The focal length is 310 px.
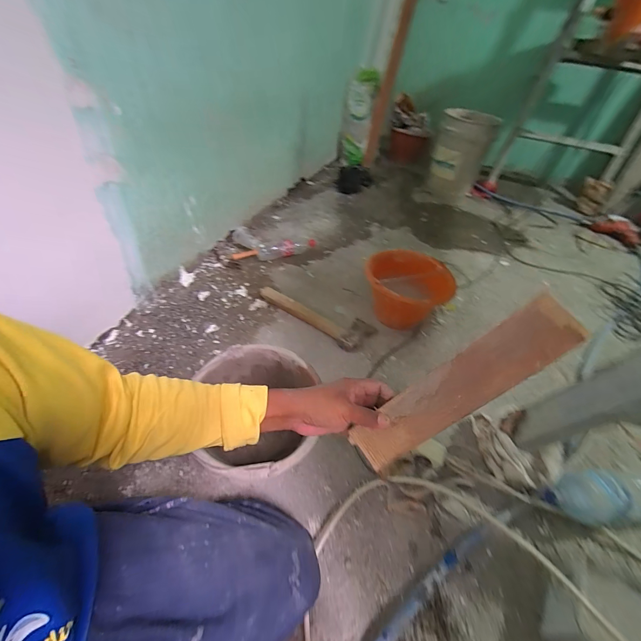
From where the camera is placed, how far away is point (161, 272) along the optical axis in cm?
92.3

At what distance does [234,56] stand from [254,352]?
2.559ft

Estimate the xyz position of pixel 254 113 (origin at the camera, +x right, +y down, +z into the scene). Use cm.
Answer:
(-23.5, -73.6, 110.6)

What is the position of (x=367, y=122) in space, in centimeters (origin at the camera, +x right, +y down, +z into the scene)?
(27.5, -116.4, 183.0)

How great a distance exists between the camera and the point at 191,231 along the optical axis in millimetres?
999

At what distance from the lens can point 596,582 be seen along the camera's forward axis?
48.0 centimetres

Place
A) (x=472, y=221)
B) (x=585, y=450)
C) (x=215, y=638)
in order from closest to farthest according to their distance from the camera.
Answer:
(x=215, y=638)
(x=585, y=450)
(x=472, y=221)

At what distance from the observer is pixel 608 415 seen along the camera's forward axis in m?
0.454

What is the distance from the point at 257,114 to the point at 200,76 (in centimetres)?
33.2

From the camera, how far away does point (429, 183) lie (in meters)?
1.816

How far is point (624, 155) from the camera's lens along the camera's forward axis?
1613mm

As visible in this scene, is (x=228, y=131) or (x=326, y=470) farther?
(x=228, y=131)

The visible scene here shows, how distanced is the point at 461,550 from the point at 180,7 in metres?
1.128

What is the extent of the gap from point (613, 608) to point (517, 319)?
468mm

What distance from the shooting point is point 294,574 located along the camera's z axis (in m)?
0.413

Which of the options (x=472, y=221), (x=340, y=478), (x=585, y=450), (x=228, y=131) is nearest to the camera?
(x=340, y=478)

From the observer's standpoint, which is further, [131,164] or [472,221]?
[472,221]

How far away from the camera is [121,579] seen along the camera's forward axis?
0.365 meters

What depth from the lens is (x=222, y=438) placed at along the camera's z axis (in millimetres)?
411

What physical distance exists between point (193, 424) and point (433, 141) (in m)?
1.947

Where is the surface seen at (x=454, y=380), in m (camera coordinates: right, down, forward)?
(0.167, 0.074, 0.389)

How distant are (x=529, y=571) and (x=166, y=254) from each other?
110.7 cm
